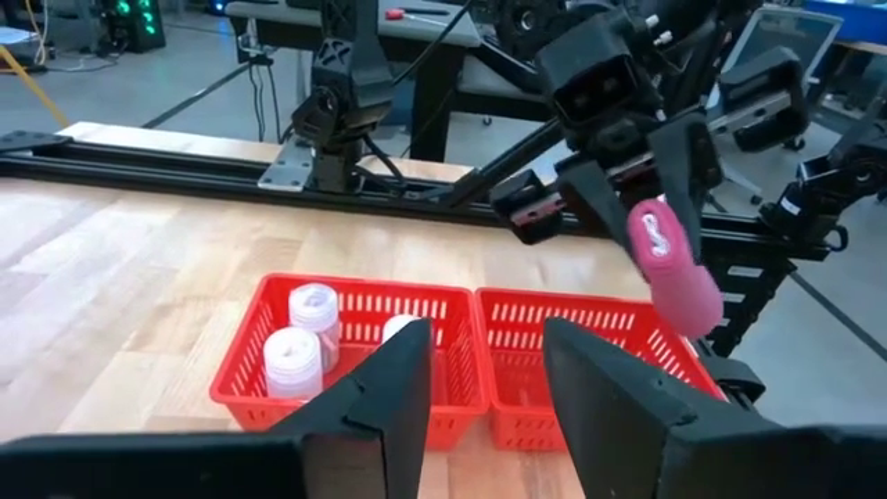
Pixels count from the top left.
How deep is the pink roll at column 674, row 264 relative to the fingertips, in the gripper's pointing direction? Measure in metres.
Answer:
Approx. 0.097 metres.
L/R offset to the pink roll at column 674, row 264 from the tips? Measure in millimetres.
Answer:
About 95 millimetres right, I think.
